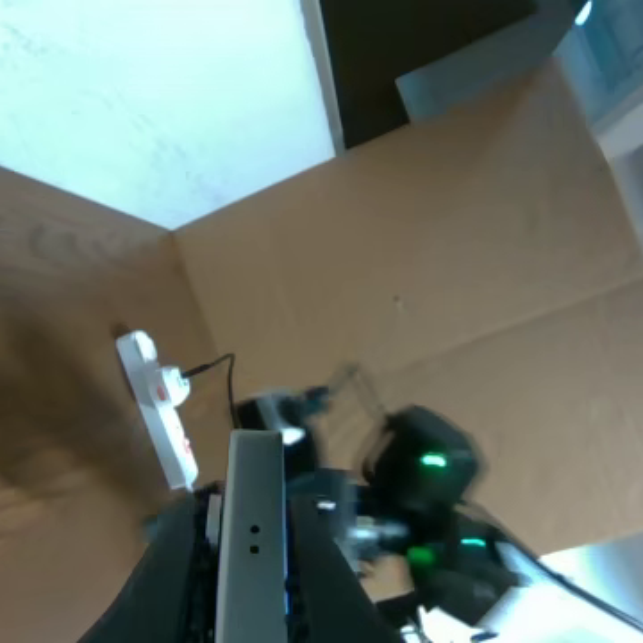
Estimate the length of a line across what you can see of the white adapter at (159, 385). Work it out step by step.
Actual size ≈ 20.3 cm
Edges: (139, 331), (195, 478)
Apparent size = √((195 - 139)² + (478 - 331)²) = 157 px
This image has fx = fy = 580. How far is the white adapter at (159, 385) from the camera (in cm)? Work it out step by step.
Distance from the camera = focal length · actual size / apparent size = 580 · 20.3 / 157 = 75.0 cm
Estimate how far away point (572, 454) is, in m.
0.979
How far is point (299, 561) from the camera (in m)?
0.070
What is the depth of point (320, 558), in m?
0.070
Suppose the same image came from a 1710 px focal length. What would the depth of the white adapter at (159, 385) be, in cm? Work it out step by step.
Distance from the camera = focal length · actual size / apparent size = 1710 · 20.3 / 157 = 221.1 cm
